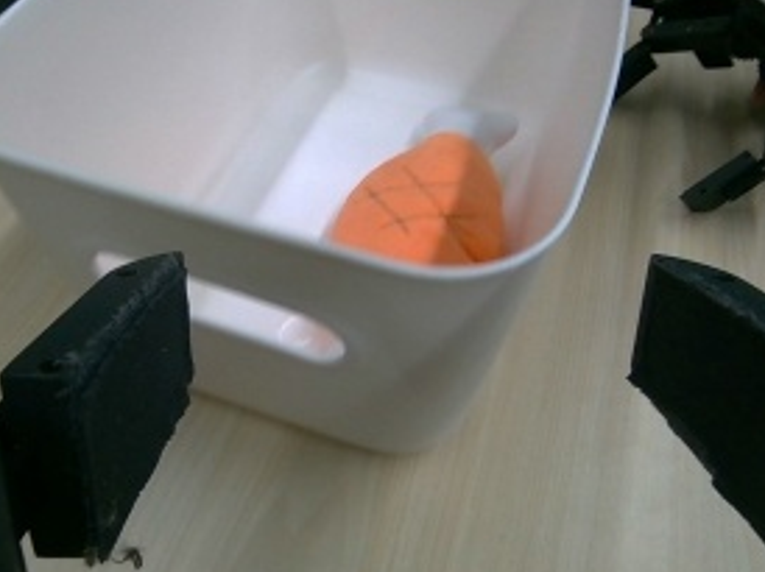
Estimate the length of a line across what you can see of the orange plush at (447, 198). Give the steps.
Actual size ≈ 7.1 cm
Opposite edges: (350, 198), (501, 198)
Size in the image = 501 - 350 = 151 px
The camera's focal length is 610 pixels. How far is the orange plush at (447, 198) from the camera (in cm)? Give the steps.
Distance from the camera = focal length * actual size / size in the image = 610 * 7.1 / 151 = 28.7 cm
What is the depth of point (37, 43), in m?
0.231
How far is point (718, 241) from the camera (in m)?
0.332
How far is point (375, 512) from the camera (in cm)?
24.7
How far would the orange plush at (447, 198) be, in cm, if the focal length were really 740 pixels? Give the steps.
Distance from the camera = focal length * actual size / size in the image = 740 * 7.1 / 151 = 34.8 cm
